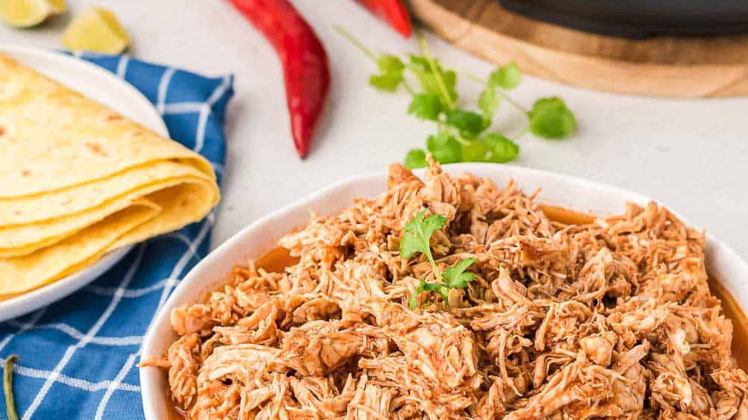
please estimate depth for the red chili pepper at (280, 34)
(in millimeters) 1136 millimeters
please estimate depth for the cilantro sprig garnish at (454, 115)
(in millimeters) 1078 millimeters
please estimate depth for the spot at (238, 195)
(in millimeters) 1059 millimeters
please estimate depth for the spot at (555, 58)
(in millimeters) 1123 millimeters
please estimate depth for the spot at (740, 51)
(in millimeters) 1124 millimeters
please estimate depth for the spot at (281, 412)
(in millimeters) 872 millimeters
